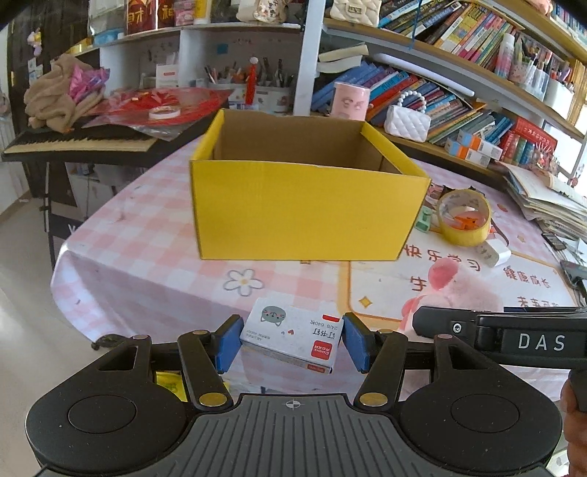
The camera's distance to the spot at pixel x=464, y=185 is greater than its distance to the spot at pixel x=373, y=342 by 0.503 m.
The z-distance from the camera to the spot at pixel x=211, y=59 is 0.806 m.
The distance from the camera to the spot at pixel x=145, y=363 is 0.072 m.
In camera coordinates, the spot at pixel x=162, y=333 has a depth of 0.309 m.
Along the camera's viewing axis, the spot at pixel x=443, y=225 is 0.369 m out.
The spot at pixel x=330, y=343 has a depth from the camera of 0.132 m.
